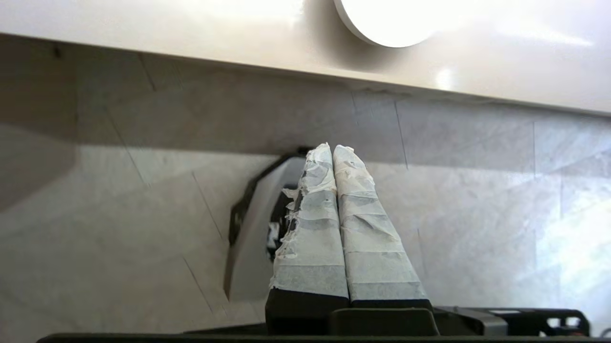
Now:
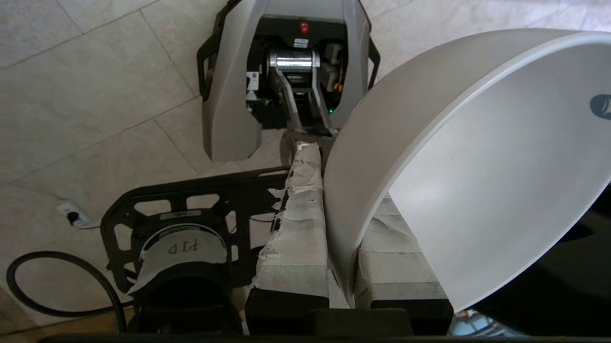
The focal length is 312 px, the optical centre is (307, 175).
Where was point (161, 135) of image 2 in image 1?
[186, 270]
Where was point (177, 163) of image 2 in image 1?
[195, 298]
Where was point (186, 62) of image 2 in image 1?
[220, 211]
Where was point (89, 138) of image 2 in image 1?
[123, 270]
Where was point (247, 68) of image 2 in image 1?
[270, 220]
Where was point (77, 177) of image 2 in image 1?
[101, 306]
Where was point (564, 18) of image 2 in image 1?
[543, 184]
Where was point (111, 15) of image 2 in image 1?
[170, 175]
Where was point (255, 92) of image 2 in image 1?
[274, 240]
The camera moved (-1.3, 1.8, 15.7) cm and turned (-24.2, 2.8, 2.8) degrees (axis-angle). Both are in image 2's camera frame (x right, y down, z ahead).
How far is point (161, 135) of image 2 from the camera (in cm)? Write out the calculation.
Match in image 1: (186, 270)
Lens distortion: small
Without the rotation = (186, 270) rotated by (24.2, -2.8, -2.8) degrees = (175, 142)
Parallax in x = 175 - 161 = 14 px
Pixels from centre = 175 - 307 = -132 px
Depth = (focal length · move right - pixels from centre · move ahead) / parallax = (312 · (-1.3) - (-132) · 15.7) / 14 = (-405.6 - (-2072.4)) / 14 = 1666.8 / 14 = 119.1 cm
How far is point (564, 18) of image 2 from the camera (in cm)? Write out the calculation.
Match in image 1: (543, 184)
Lens distortion: small
Without the rotation = (543, 184) rotated by (24.2, -2.8, -2.8) degrees = (536, 35)
Parallax in x = 536 - 564 = -28 px
Pixels from centre = 536 - 307 = 229 px
Depth = (focal length · move right - pixels from centre · move ahead) / parallax = (312 · (-1.3) - 229 · 15.7) / (-28) = (-405.6 - 3595.3) / (-28) = -4000.9 / (-28) = 142.9 cm
